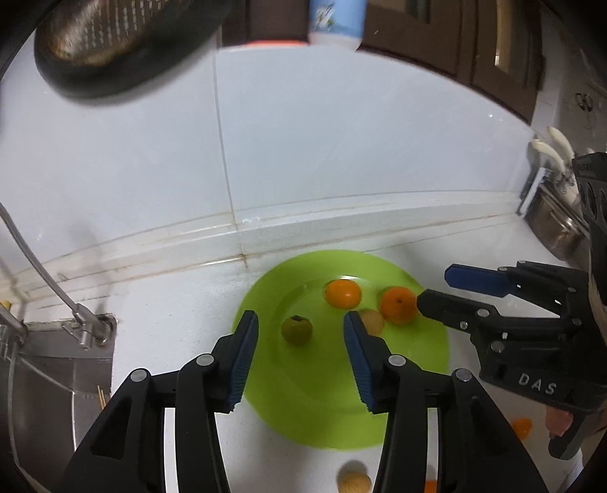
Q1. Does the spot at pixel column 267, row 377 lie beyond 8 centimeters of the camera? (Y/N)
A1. Y

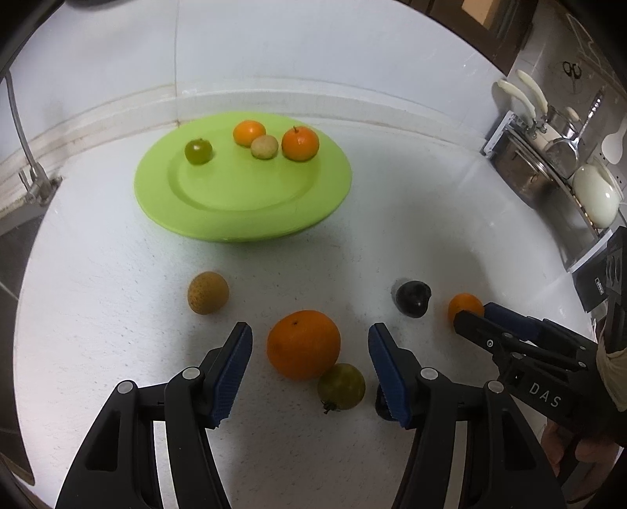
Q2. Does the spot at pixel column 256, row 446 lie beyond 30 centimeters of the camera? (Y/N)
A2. N

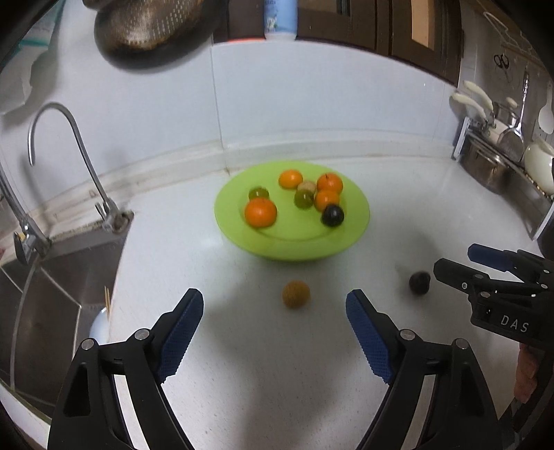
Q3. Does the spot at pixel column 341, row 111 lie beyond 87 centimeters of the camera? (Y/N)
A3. N

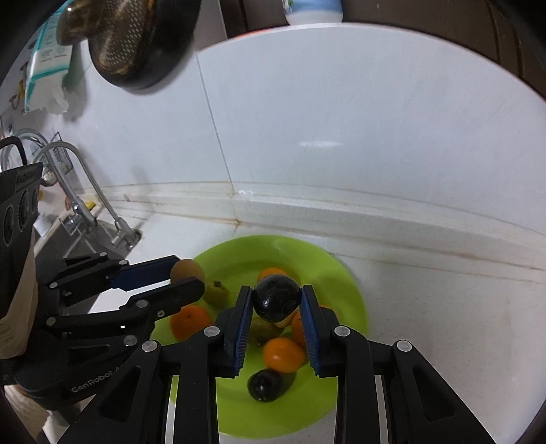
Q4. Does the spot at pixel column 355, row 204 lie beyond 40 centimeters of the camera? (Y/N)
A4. N

